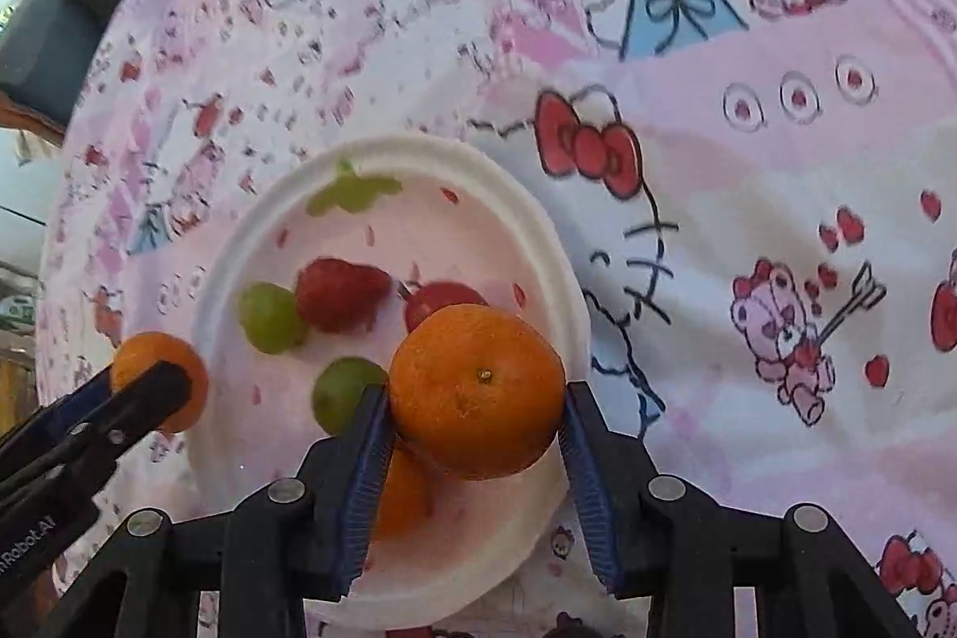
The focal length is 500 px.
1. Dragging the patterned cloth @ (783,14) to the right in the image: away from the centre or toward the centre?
away from the centre
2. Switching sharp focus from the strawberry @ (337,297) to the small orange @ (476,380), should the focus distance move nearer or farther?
nearer
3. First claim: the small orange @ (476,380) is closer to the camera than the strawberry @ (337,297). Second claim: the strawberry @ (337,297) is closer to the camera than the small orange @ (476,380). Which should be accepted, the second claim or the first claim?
the first claim
